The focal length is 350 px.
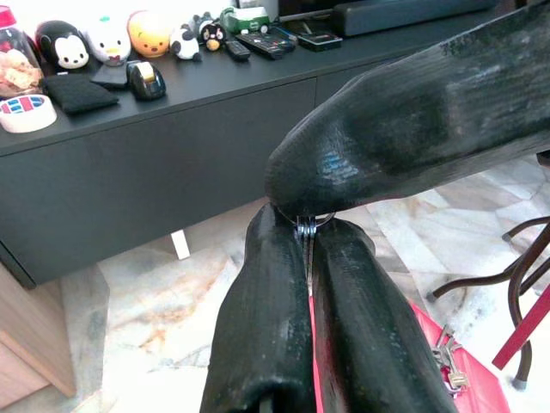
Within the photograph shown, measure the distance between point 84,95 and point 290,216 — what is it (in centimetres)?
77.2

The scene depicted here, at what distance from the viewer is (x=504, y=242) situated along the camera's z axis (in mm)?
1177

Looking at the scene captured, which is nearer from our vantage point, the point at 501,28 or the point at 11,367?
the point at 501,28

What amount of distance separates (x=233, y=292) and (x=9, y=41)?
2.990 ft

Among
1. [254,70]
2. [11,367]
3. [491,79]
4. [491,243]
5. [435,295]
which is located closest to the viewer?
[491,79]

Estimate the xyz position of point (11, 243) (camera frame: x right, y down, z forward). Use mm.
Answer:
(-548, 77, 709)

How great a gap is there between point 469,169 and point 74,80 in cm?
87.3

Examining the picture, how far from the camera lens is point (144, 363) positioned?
2.895 ft

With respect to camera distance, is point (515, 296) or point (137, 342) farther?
point (137, 342)

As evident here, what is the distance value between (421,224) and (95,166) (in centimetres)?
104.0

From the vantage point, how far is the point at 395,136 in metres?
0.07

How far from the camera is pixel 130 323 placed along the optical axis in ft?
3.15

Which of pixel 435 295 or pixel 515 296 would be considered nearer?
pixel 515 296

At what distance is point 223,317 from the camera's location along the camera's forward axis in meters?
0.06

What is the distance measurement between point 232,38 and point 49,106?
545 millimetres

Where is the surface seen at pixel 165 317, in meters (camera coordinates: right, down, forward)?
(-0.316, 0.313, 0.973)

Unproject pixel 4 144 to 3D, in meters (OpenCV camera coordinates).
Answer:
(-0.486, -0.109, 0.614)

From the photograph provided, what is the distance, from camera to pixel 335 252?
77 mm

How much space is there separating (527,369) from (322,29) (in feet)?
3.45

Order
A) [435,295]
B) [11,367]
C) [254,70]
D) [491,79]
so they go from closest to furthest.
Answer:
[491,79], [11,367], [254,70], [435,295]

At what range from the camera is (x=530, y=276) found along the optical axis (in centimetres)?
85.0

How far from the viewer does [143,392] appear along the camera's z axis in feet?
2.73

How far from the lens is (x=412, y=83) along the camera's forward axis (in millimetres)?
64
